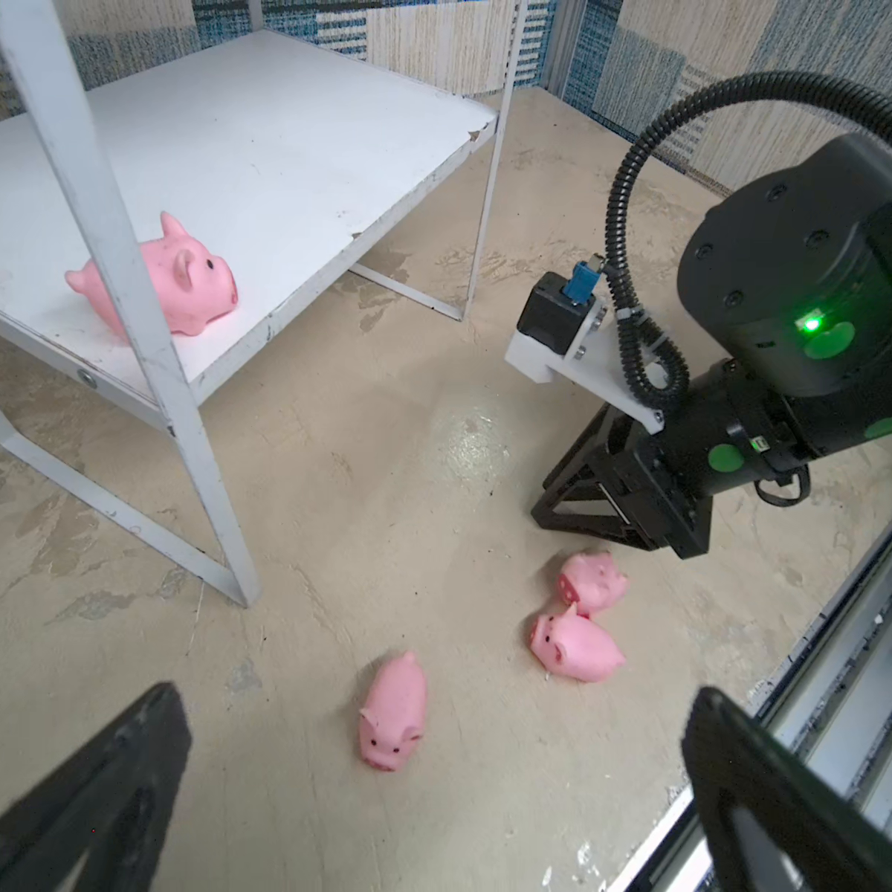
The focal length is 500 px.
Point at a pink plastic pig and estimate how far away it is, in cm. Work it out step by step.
Location: (392, 716)
Opposite edges: (362, 708), (424, 713)
Apparent size = sqrt((424 - 362)**2 + (713 - 708)**2) = 62 px
Actual size ~ 3.1 cm
Distance from the camera = focal length * actual size / apparent size = 500 * 3.1 / 62 = 25.0 cm
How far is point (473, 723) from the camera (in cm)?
26.7
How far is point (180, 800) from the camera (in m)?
0.234
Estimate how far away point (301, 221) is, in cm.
23.1
